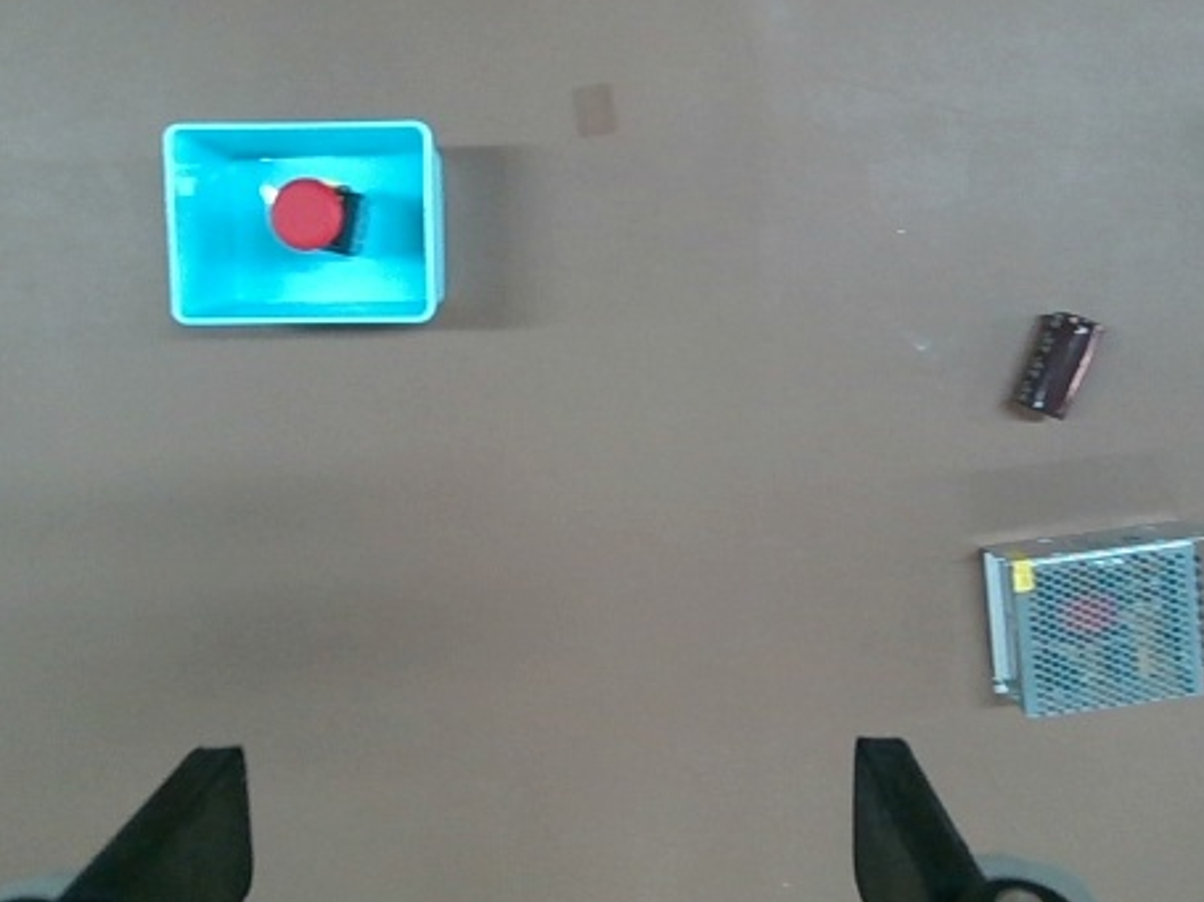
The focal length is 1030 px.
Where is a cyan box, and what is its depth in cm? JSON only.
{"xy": [189, 231], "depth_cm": 56.8}
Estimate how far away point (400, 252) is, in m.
0.625
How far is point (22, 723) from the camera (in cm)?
65.4
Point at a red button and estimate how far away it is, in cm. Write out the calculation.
Location: (308, 215)
Edge pixels: (271, 214), (347, 214)
Size in the image = 347 - 271 = 76 px
Physical size ≈ 4.0 cm
Depth = focal length × physical size / size in the image = 1030 × 4.0 / 76 = 54.2 cm
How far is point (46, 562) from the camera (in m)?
0.643
